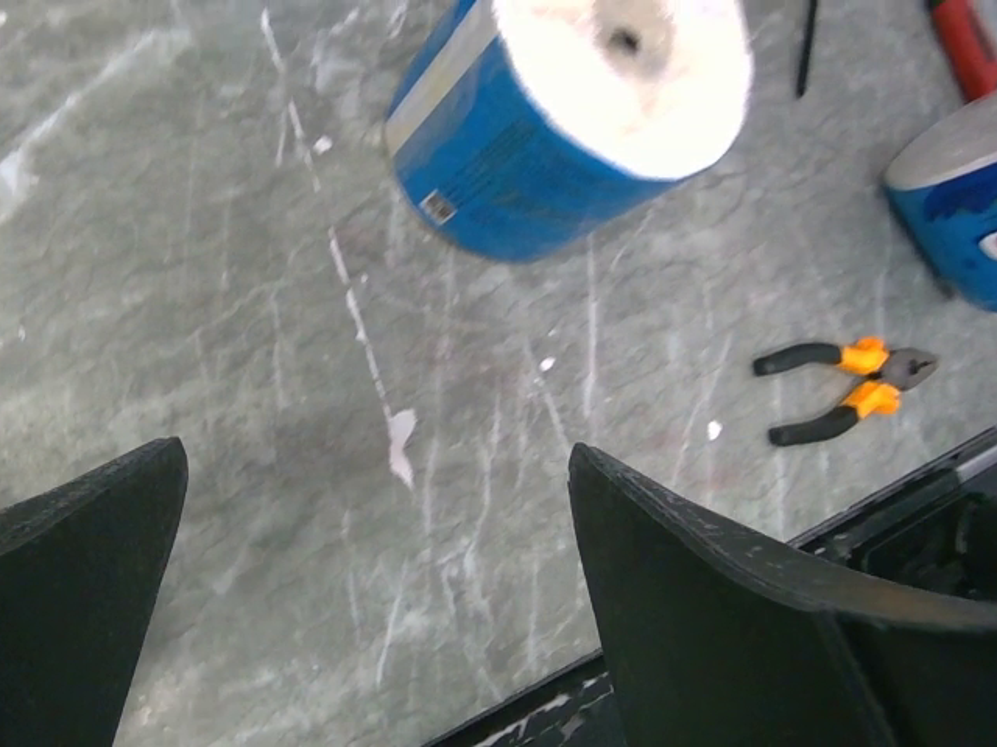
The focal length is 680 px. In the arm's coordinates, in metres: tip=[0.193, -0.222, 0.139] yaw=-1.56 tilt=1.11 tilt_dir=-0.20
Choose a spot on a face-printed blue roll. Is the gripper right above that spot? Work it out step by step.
Face-printed blue roll: pixel (983, 213)
Where the gripper would land: (258, 473)
Error right in the picture ~ 0.382 m
Error up in the picture ~ 0.153 m
Picture right, in the arm's axes = (cos(yaw), sin(yaw)) = (cos(-1.56), sin(-1.56)) = (0.011, -1.000)
Picture up, in the arm's axes = (-sin(yaw), cos(yaw)) = (1.000, 0.011)
Move = error right * picture right + error up * picture up = 0.382 * (0.011, -1.000) + 0.153 * (1.000, 0.011) = (0.157, -0.380) m
New position = tip + move = (0.193, -0.222) + (0.157, -0.380) = (0.350, -0.602) m
Distance to move = sqrt(0.157**2 + (-0.380)**2) = 0.411 m
Lined up (within 0.02 m)? 0.411 >= 0.02, so no
